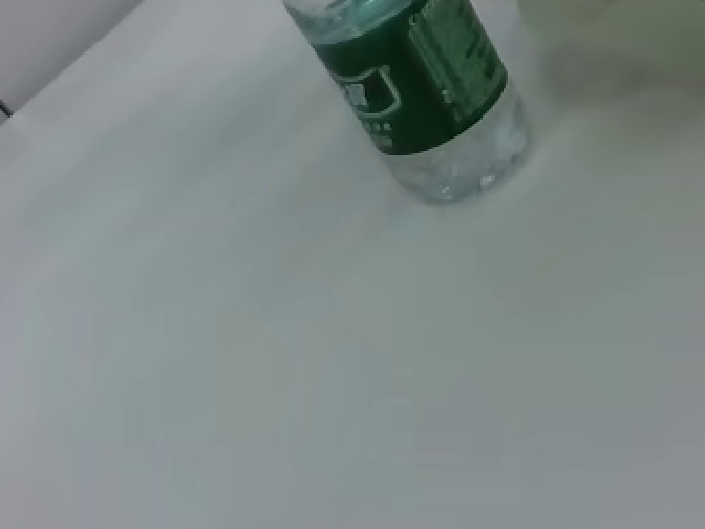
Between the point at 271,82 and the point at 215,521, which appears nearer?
the point at 215,521

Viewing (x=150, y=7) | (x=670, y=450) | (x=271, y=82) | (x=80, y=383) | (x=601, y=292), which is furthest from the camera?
(x=150, y=7)

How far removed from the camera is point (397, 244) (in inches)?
19.66

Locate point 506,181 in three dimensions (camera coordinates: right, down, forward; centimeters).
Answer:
(6.0, -3.2, 48.9)

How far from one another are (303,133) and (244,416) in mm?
187

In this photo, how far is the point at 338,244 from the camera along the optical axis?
0.524 m

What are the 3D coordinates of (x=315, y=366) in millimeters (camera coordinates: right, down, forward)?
(-14, 38, 470)

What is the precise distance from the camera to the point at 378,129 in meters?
0.474

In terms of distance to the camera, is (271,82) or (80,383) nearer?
(80,383)

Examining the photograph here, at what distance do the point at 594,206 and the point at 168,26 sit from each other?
0.455 m

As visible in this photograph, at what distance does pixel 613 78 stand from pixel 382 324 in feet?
0.447

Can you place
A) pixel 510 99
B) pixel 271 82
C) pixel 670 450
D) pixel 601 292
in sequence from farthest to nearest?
1. pixel 271 82
2. pixel 510 99
3. pixel 601 292
4. pixel 670 450

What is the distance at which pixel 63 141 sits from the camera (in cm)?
78.6

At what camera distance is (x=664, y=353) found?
376 mm

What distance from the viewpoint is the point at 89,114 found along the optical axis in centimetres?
79.4

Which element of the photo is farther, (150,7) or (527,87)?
(150,7)

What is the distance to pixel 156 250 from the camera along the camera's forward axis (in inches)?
24.05

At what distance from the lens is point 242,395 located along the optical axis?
19.02 inches

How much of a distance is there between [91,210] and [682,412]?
411mm

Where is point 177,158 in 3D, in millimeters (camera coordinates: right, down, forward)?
(-92, -56, 674)

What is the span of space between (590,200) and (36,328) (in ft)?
0.975

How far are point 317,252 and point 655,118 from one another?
14.9cm

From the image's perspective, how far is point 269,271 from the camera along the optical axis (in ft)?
1.765
